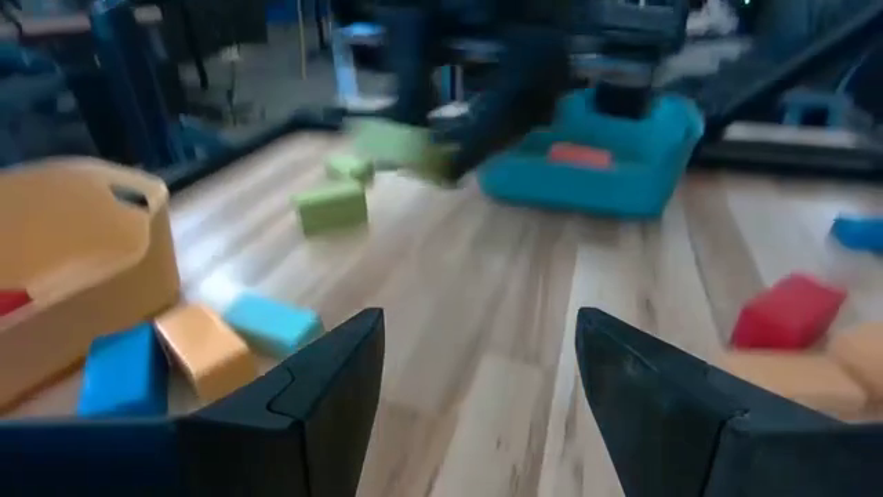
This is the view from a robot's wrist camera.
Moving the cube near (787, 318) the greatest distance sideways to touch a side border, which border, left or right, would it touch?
left

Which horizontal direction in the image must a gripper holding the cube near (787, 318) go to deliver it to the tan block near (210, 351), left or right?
left

